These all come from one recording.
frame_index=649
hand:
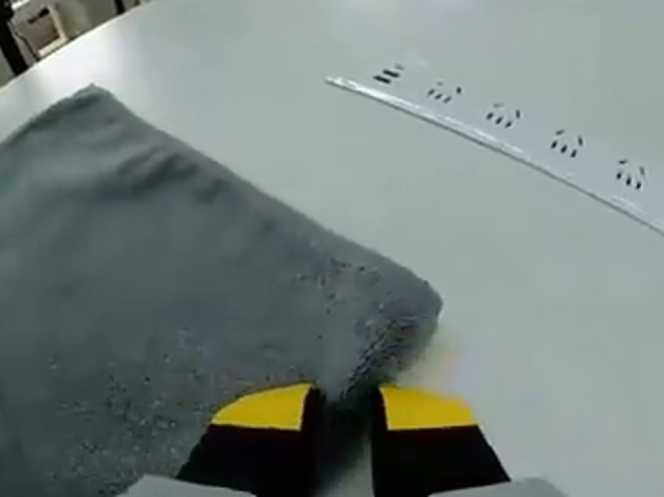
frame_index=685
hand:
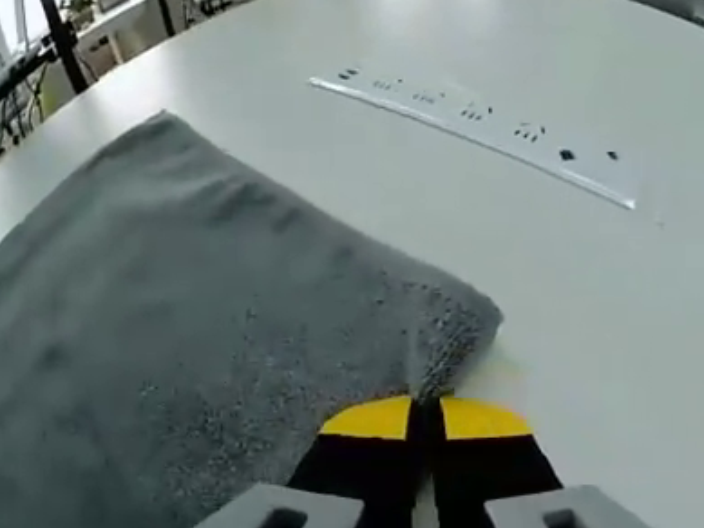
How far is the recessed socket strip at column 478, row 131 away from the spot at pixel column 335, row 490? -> approximately 22.5 centimeters
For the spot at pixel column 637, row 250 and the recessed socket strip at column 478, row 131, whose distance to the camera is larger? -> the recessed socket strip at column 478, row 131
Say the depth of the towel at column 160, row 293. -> approximately 17.0 centimeters
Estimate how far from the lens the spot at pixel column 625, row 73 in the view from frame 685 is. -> approximately 26.0 centimeters
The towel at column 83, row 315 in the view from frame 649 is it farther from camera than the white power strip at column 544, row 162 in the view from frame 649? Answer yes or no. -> no
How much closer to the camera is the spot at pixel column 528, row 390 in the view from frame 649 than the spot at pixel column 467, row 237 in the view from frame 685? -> 5.4 centimeters
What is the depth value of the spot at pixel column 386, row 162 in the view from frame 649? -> approximately 20.4 centimeters
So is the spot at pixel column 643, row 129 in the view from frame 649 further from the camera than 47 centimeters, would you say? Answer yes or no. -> no
